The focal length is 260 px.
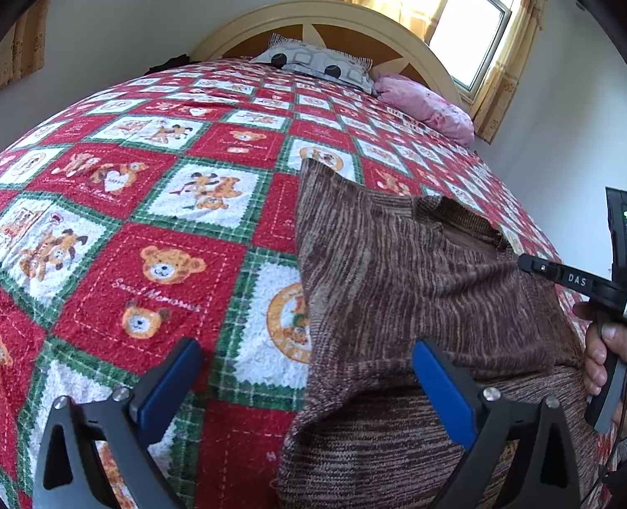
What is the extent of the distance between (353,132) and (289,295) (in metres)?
0.364

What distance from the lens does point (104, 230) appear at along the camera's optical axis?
0.423ft

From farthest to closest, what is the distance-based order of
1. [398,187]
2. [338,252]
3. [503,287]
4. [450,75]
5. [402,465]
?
[450,75], [398,187], [503,287], [338,252], [402,465]

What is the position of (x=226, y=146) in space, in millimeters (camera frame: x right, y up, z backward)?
(-90, 115, -240)

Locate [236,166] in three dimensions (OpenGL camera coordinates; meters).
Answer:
(-0.071, 0.082, -0.219)

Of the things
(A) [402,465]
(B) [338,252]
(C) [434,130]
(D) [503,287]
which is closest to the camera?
(A) [402,465]

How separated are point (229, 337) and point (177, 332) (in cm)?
2.6

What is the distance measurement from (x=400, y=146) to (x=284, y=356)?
0.496 meters

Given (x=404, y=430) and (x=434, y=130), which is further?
(x=434, y=130)

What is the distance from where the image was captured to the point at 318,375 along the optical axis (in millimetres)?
96

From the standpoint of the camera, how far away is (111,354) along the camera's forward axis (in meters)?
0.085

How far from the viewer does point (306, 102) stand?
52.3cm

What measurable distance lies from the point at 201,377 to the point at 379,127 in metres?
0.629

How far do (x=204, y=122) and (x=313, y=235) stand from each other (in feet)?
0.765

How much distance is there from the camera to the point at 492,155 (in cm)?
155.8

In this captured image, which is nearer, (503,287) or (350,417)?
(350,417)

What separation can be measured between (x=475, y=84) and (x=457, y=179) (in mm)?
1530

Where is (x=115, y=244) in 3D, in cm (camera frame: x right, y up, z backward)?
(-12.5, 0.8, -12.5)

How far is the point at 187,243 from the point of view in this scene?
0.145 metres

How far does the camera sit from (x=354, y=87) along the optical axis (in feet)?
3.421

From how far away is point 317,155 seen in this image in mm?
273

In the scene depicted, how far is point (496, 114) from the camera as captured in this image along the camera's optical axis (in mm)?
1245

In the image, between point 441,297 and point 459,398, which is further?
point 441,297
